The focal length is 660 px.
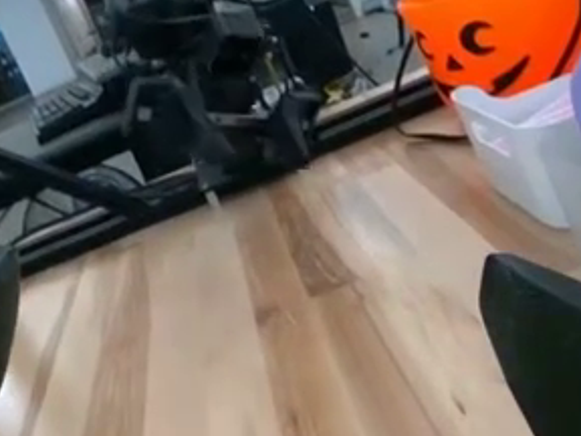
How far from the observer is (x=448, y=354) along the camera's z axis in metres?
0.402

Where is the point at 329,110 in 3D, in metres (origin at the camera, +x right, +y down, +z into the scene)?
(0.049, -0.141, 0.861)

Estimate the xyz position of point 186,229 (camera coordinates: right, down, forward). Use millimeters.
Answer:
(-115, 12, 719)

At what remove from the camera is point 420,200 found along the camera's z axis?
1.924 feet

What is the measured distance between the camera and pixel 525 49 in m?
0.614

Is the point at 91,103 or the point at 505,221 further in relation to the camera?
the point at 91,103

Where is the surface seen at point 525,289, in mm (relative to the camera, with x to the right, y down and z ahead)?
(33, 10, 102)

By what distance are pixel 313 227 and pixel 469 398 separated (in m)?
0.271

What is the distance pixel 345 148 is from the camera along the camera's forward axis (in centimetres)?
76.9

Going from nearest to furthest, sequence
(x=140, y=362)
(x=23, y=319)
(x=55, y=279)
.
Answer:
(x=140, y=362) < (x=23, y=319) < (x=55, y=279)

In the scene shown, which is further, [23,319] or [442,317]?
[23,319]

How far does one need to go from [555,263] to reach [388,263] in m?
0.115

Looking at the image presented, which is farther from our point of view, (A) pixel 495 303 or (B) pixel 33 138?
(B) pixel 33 138

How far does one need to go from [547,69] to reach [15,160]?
560 millimetres

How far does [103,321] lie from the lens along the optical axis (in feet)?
1.910

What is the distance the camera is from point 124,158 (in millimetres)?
1134

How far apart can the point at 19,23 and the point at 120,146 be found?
448.6cm

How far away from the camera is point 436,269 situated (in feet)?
1.581

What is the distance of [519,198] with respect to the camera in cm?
51.3

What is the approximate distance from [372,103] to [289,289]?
14.15 inches

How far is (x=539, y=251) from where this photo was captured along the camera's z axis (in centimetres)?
46.3

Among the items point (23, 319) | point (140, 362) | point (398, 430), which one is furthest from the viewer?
point (23, 319)

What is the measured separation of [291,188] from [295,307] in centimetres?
23.9
